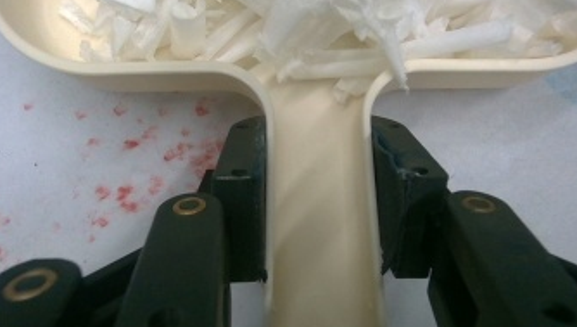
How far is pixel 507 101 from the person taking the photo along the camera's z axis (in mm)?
117

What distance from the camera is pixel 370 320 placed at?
90mm

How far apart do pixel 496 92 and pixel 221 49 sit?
86 mm

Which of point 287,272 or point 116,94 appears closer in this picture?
point 287,272

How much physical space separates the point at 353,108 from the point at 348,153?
12 mm

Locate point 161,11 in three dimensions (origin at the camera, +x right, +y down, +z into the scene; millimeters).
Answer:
(-34, -41, 102)

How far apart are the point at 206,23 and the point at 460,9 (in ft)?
0.23

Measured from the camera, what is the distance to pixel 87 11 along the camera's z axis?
0.11 meters

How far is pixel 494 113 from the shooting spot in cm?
11.6

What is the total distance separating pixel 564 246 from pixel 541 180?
21 mm

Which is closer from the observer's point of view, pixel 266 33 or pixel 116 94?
pixel 266 33

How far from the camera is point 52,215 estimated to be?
116mm

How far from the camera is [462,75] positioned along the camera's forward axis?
9.5 cm

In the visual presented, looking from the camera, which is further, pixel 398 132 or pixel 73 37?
pixel 73 37

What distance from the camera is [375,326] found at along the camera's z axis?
88mm

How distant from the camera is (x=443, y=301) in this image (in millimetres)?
72

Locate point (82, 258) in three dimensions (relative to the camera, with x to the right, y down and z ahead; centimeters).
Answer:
(-6.3, 2.9, 11.4)

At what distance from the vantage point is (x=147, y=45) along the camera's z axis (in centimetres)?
10.2

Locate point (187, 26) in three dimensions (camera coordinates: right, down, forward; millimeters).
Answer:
(-27, -37, 102)

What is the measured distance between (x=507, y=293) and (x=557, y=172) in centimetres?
8.3

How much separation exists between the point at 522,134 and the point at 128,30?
0.12m
